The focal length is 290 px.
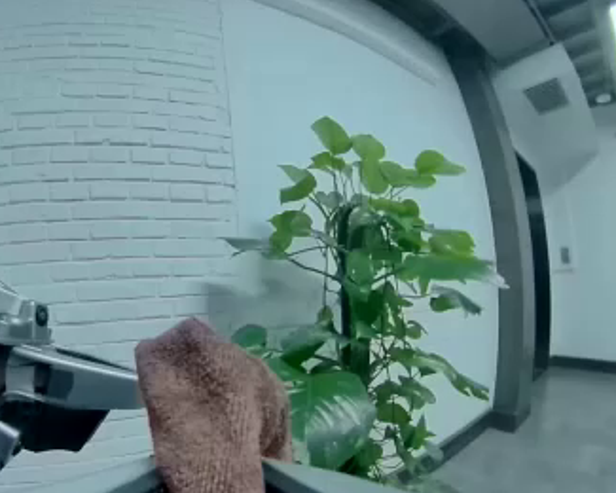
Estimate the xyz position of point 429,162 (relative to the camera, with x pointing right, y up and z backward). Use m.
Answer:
(0.317, 0.221, -0.774)

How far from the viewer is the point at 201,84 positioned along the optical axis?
1022 mm

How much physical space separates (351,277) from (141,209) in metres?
0.66

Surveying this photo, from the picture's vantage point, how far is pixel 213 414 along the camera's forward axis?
7.0cm

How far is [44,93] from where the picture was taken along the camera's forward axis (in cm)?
67.5

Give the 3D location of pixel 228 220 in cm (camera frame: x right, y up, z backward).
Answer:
(-26.6, 9.4, -97.1)

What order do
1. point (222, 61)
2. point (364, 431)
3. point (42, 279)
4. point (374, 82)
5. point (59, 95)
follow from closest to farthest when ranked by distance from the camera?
1. point (364, 431)
2. point (42, 279)
3. point (59, 95)
4. point (222, 61)
5. point (374, 82)

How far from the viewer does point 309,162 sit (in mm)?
1236

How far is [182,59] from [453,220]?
1.67 meters

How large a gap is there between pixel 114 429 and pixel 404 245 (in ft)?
3.52

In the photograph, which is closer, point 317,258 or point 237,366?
point 237,366

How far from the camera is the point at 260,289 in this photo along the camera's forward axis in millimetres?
995

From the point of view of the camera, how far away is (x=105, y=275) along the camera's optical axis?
69.9 cm

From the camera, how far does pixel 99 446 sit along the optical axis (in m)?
0.57

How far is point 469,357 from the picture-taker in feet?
5.78

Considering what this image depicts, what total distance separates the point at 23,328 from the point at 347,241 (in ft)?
2.46
